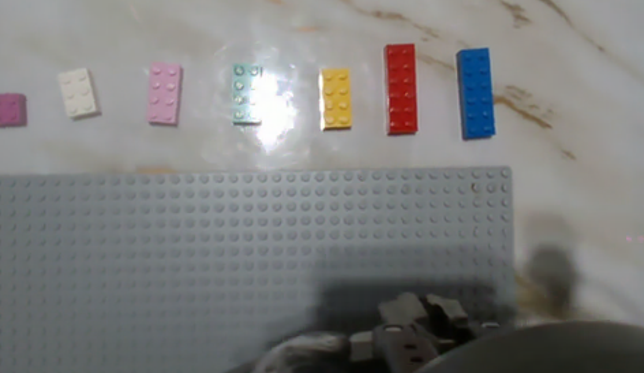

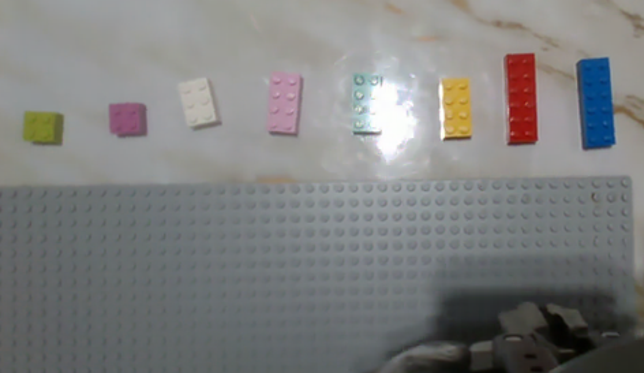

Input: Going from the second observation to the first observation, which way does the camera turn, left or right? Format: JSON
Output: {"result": "right"}
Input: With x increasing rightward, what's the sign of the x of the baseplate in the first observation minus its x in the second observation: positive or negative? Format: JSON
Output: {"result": "negative"}
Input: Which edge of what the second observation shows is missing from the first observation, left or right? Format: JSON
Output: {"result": "left"}
